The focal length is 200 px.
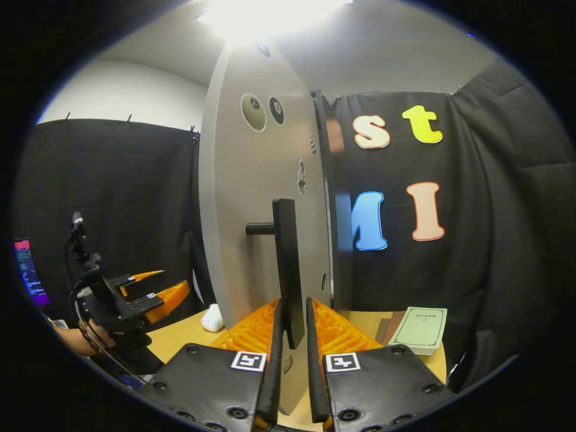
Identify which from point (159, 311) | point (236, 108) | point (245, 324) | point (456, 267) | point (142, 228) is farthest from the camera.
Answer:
point (142, 228)

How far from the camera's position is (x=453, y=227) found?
0.567 metres

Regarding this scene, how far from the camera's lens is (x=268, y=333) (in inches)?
3.42

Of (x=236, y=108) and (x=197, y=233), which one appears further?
(x=197, y=233)

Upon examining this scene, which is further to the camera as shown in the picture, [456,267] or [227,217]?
[456,267]

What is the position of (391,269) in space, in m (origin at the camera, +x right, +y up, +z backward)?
(0.441, -0.260, -0.700)

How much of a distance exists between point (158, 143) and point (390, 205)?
1.564 m

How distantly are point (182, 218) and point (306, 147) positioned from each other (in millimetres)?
1056

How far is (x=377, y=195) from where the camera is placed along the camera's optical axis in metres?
0.750

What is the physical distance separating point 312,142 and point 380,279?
2.303ft

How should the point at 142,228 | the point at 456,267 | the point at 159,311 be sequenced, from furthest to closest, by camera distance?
the point at 142,228, the point at 456,267, the point at 159,311

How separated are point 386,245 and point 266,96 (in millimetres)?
758

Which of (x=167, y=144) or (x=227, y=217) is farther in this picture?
(x=167, y=144)

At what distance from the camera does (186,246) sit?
106.9 centimetres

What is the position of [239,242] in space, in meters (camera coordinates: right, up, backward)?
(-0.034, -0.021, -0.128)

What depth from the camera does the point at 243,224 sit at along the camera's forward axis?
0.134m

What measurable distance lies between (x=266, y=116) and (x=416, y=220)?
75.3 cm

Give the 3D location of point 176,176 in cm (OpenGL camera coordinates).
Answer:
(-75.4, 30.8, -110.8)

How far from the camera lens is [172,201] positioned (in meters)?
1.106

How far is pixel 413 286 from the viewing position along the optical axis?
2.111 feet

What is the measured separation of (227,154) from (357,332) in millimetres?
152

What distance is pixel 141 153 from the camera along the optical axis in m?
1.039

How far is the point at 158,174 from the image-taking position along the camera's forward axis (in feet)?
3.718
